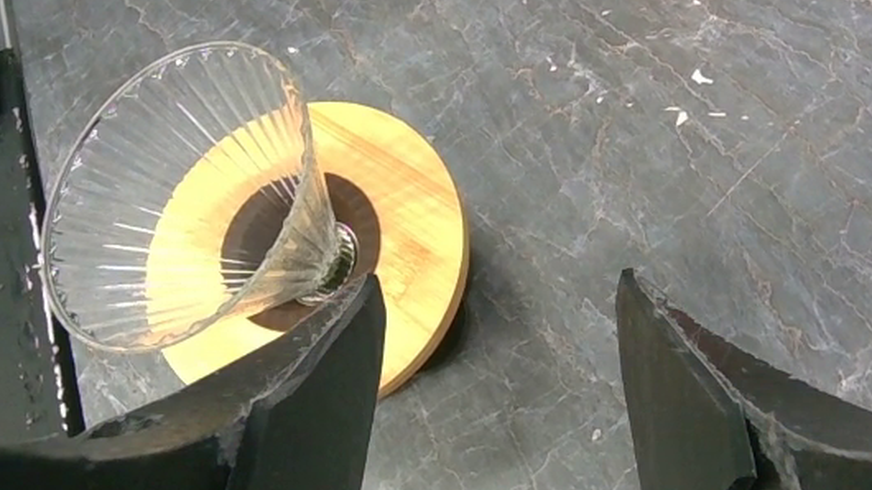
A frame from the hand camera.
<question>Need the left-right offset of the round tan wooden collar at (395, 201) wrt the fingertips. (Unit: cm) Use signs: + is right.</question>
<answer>-3.8</answer>
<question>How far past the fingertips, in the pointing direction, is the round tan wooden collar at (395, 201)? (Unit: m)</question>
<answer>0.083</answer>
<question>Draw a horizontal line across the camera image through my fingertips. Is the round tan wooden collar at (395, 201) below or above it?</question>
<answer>above</answer>
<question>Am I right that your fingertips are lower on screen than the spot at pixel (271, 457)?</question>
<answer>no</answer>
